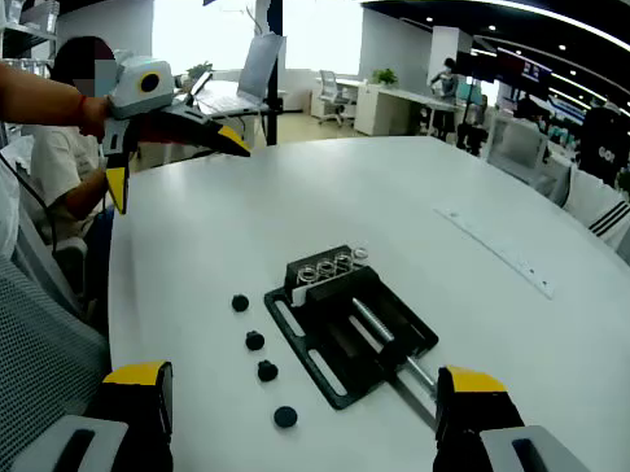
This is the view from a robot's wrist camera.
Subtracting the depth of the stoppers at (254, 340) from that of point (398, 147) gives 62.4 cm.
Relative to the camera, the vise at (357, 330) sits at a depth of 24.9 cm.
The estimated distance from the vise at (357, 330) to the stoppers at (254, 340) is 9.8 cm.
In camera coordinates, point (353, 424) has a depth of 19.3 cm.
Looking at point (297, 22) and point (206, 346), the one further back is point (297, 22).
